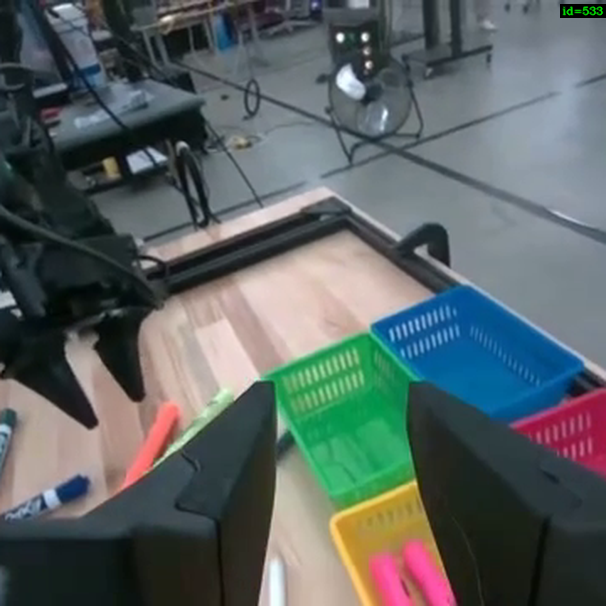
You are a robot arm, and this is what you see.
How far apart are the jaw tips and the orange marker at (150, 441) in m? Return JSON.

{"estimate_m": 0.444}

